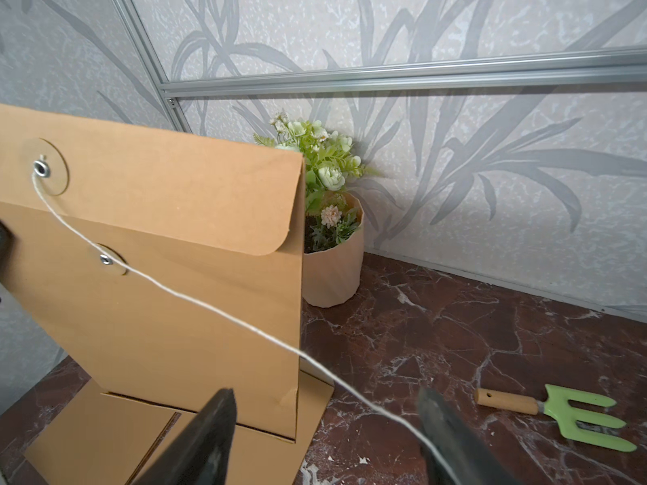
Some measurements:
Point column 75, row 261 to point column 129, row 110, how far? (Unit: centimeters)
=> Around 72.6 cm, point to point.
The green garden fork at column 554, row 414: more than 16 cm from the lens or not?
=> Yes
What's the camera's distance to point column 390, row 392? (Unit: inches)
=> Looks like 18.5 in.
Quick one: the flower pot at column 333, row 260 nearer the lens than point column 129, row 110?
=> Yes
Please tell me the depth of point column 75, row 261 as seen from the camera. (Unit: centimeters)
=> Roughly 17.6 cm from the viewpoint.
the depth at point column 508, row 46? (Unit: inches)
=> Looks like 15.2 in.
